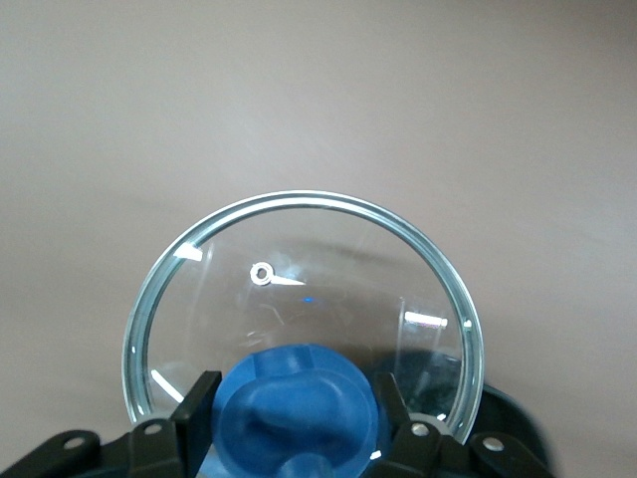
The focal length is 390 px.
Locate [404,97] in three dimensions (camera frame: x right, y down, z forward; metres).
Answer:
(0.074, -0.130, 0.341)

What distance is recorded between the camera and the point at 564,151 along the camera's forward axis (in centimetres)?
34.5

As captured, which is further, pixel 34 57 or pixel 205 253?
pixel 34 57

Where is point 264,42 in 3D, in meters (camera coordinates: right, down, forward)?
(-0.050, -0.176, 0.336)

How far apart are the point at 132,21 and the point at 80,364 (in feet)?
1.034

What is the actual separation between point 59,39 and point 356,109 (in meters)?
0.267

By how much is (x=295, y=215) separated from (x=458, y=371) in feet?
0.559

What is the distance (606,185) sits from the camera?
0.347 meters

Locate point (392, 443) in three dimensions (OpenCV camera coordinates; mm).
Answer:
(20, 56, 107)

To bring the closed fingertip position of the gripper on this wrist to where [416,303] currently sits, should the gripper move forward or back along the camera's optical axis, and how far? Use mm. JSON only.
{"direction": "forward", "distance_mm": 163}

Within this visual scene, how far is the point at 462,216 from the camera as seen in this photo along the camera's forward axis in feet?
1.145

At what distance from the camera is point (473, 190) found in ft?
1.140

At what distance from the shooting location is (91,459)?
10.2cm

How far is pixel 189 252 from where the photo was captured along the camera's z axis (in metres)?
0.176

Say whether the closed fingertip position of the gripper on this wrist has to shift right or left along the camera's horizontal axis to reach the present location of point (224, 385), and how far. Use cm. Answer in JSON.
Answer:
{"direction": "left", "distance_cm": 2.2}

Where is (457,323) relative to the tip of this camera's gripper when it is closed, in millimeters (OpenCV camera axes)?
(73, -26, 12)

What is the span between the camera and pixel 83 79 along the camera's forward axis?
0.337 meters

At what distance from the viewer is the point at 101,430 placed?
1.196ft

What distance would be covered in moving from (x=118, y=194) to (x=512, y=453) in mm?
353

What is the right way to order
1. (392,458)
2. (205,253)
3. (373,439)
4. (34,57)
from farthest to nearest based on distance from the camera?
(34,57), (205,253), (373,439), (392,458)

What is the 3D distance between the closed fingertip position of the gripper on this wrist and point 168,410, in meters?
0.077

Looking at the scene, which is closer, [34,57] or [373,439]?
[373,439]

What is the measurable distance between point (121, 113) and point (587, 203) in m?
0.427

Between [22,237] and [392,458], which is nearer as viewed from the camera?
[392,458]

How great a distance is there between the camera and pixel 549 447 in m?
0.367

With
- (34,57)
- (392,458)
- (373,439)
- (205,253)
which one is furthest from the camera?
(34,57)

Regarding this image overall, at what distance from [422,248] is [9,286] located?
14.95 inches
